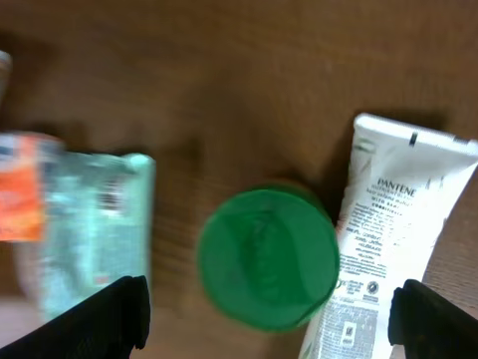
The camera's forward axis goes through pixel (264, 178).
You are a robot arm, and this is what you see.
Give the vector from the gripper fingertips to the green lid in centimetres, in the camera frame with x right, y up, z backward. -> [0.2, 0.2, -5.1]
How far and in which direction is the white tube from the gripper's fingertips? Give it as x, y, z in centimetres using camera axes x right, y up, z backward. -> [8.9, 4.4, -9.9]
